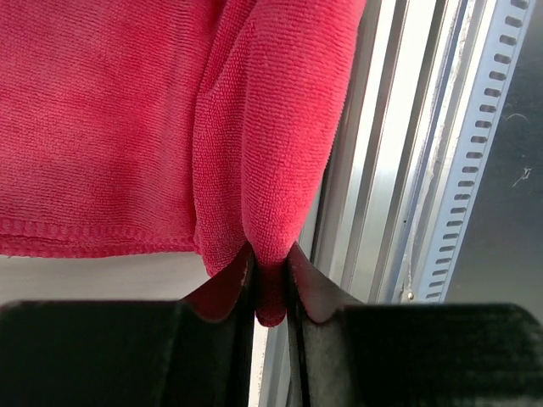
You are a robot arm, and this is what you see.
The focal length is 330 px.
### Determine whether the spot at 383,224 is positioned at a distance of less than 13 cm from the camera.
No

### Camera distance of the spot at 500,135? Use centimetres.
25.1 cm

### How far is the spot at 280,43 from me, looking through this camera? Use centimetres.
10.4 cm

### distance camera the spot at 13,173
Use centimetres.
12.6 cm

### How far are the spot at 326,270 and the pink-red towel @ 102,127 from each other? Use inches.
6.4 in

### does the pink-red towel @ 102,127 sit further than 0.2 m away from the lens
No

